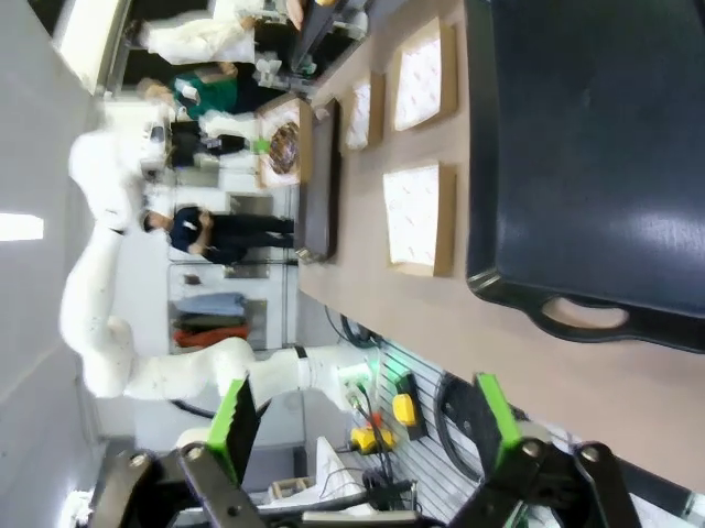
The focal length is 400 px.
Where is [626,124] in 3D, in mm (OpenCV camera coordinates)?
(209, -116, 248)

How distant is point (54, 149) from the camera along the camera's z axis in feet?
8.287

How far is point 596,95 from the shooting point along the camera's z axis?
0.271m

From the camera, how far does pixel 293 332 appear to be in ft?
14.617

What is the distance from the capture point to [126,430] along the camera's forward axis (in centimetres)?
368.7

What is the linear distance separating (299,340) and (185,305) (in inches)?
52.20

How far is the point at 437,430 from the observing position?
0.718 metres

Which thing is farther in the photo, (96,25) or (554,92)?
(96,25)

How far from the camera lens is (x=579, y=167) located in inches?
11.68

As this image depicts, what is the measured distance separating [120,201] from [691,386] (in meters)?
0.769

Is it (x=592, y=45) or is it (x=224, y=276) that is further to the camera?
(x=224, y=276)

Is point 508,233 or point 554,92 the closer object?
point 554,92

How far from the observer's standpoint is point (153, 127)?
0.563 m

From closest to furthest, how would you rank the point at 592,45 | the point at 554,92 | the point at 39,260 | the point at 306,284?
the point at 592,45 → the point at 554,92 → the point at 306,284 → the point at 39,260

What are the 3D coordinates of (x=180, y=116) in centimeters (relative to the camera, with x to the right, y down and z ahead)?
(-30.7, -27.1, 60.8)

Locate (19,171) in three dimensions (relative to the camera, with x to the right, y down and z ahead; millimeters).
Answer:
(-2326, -701, 1971)

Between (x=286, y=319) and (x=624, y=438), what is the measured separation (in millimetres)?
4300

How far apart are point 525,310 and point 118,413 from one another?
15.010 feet

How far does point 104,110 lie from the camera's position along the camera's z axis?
3423 mm

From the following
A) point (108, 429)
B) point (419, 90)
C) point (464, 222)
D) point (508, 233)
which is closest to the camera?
point (508, 233)

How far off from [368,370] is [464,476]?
0.408 meters

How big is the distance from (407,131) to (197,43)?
1908 mm

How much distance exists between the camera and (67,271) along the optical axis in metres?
3.089
